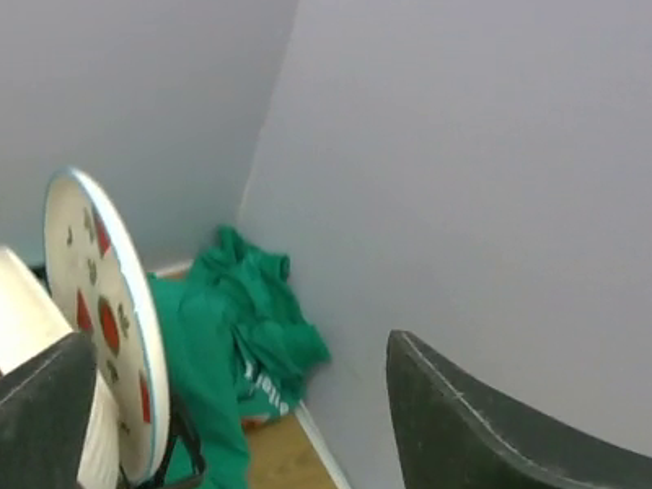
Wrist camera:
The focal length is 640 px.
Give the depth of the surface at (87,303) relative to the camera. 44.2 cm
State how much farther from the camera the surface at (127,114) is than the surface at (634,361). 18.6 cm
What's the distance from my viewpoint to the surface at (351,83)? 60.2 cm
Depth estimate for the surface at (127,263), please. 32.1 cm
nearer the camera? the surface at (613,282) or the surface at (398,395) the surface at (398,395)
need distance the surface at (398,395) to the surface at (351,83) 49.9 cm
